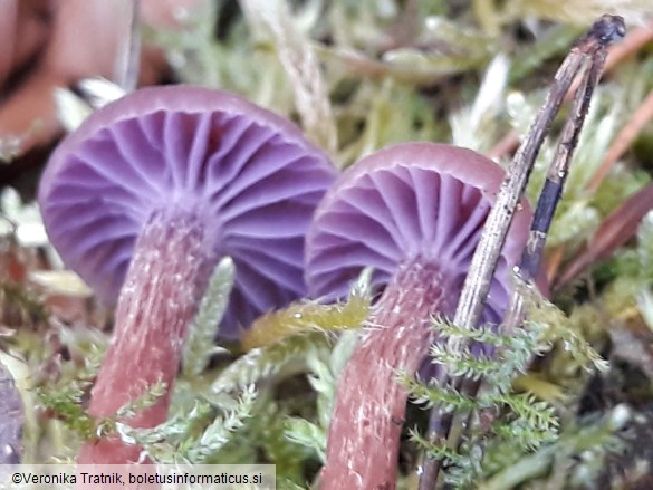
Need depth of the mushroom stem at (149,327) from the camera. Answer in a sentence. From where the picture was taken, the mushroom stem at (149,327) is about 0.08 meters away.
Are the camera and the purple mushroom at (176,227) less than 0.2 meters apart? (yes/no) yes
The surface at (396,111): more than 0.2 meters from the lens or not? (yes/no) no
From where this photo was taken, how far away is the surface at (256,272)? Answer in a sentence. The photo places the surface at (256,272) at a depth of 0.09 meters.
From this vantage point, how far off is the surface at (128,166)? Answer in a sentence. The scene depth at the surface at (128,166) is 0.09 meters.
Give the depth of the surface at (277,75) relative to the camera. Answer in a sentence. The surface at (277,75) is at a depth of 0.11 meters.
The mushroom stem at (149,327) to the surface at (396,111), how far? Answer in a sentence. A straight line from the mushroom stem at (149,327) to the surface at (396,111) would be 0.03 meters long.
